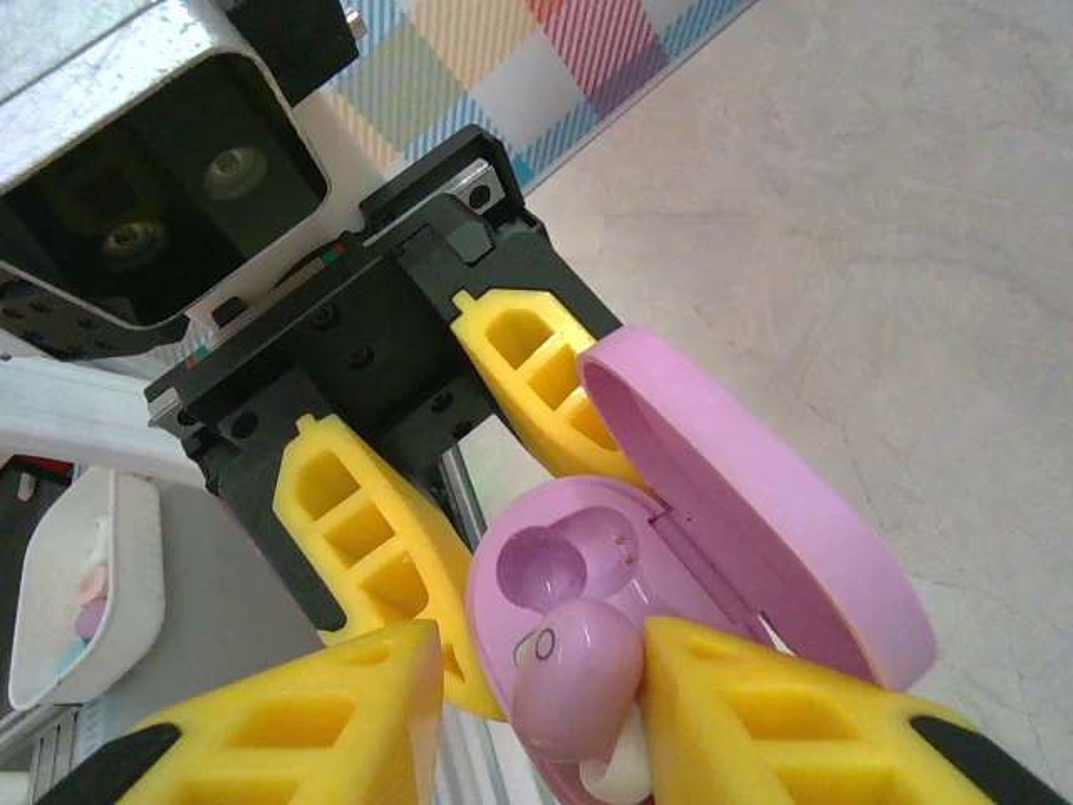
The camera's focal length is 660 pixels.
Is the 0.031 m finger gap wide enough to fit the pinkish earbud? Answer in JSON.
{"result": true}
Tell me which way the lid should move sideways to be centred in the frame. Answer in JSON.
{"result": "left"}
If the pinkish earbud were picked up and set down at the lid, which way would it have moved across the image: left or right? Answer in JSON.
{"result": "right"}
